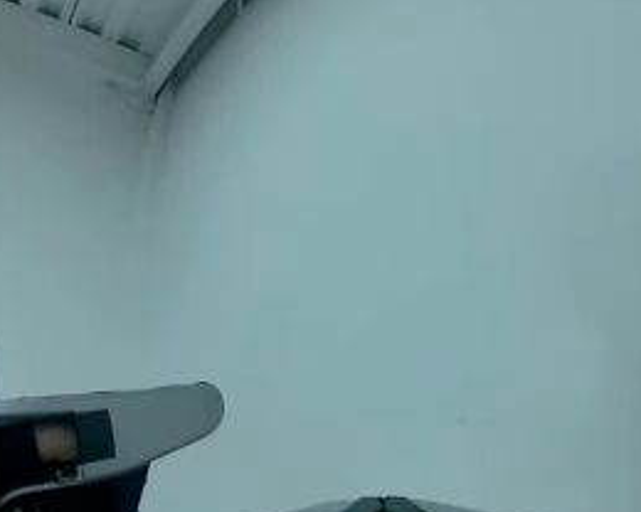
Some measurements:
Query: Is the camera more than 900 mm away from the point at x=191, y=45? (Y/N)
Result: Y.
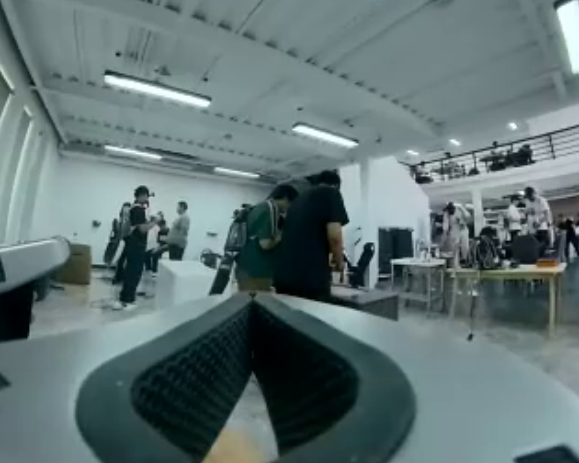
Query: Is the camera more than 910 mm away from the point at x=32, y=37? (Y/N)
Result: Y.
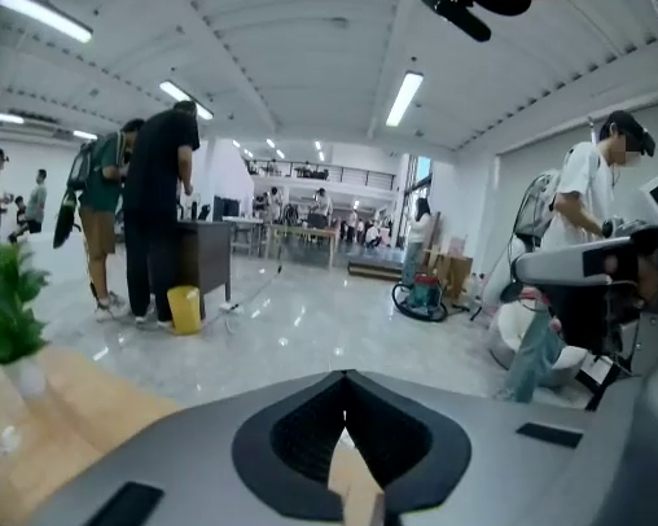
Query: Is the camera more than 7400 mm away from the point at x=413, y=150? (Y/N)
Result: N.
